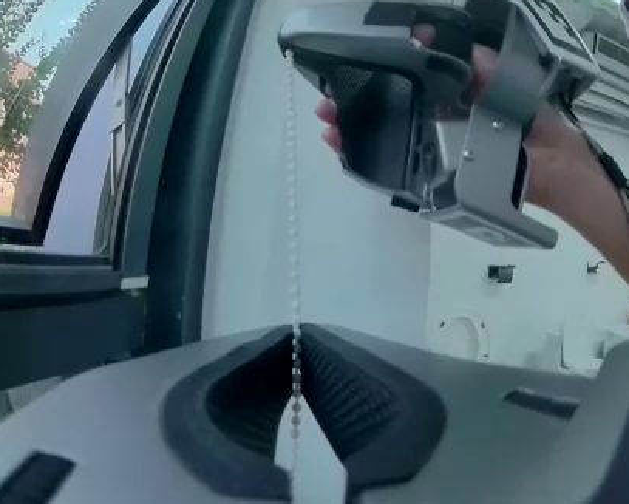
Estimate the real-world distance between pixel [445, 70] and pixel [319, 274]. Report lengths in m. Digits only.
0.190

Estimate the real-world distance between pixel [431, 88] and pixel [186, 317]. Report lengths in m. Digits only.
0.273

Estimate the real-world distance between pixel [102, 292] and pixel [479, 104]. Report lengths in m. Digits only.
0.286

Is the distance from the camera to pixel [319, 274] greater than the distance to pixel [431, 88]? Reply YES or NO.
YES.

